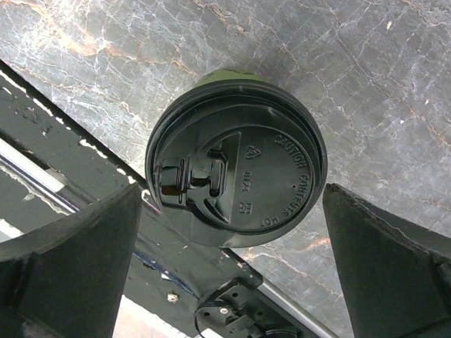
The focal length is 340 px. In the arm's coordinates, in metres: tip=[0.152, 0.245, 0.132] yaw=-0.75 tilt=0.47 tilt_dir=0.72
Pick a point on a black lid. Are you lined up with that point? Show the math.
Black lid: pixel (235, 152)
Going straight down, the gripper lands at: (230, 179)
Error right in the picture: about 0.003 m
Error up in the picture: about 0.014 m
Picture right, in the arm's axes = (cos(yaw), sin(yaw)) = (cos(-0.75), sin(-0.75)) = (0.732, -0.682)
Picture up, in the arm's axes = (-sin(yaw), cos(yaw)) = (0.682, 0.732)
Move = error right * picture right + error up * picture up = 0.003 * (0.732, -0.682) + 0.014 * (0.682, 0.732) = (0.012, 0.008) m
Target = tip + move = (0.152, 0.245) + (0.012, 0.008) = (0.164, 0.253) m
Length of the move = sqrt(0.012^2 + 0.008^2) = 0.014 m
Lined up (within 0.02 m)? 0.014 < 0.02, so yes
